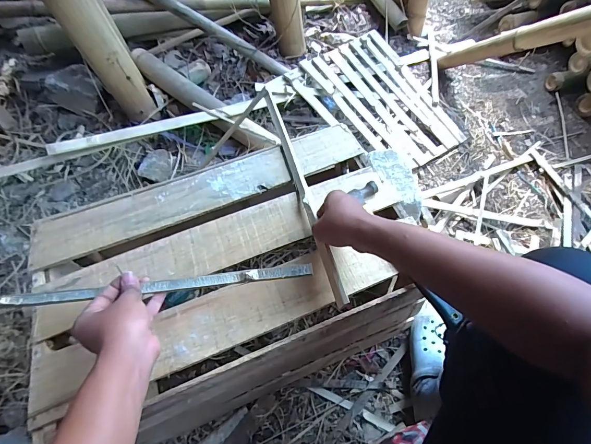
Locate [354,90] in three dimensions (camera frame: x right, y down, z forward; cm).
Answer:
(19.7, -42.6, 109.2)

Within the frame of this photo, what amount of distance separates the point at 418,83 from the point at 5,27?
1433 millimetres

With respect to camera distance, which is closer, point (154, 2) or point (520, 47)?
point (520, 47)

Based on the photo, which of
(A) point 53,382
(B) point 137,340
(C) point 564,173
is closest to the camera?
(B) point 137,340

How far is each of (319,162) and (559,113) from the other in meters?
1.009

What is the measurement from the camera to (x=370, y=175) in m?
0.610

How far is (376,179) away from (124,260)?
0.440 m

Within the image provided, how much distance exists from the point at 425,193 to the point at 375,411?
0.581m

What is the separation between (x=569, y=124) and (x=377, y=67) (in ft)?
2.229

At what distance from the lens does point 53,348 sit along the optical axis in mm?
528

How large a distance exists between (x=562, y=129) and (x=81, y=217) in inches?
54.04

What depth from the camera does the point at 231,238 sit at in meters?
0.579

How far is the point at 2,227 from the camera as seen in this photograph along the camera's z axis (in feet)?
3.226

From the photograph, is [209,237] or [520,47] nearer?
[209,237]

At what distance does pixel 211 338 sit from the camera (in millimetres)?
500

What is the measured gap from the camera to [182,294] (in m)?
0.843

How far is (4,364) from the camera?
0.828 meters

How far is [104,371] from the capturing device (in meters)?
0.366

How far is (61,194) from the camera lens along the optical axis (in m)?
1.032

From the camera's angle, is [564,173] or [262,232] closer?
[262,232]

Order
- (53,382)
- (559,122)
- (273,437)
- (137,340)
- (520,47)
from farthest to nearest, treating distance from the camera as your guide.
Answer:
(559,122) > (520,47) > (273,437) > (53,382) > (137,340)

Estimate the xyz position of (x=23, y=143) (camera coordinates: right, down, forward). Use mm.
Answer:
(-779, -228, 1092)

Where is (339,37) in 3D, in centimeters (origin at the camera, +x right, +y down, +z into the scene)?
(16.7, -67.7, 124.8)
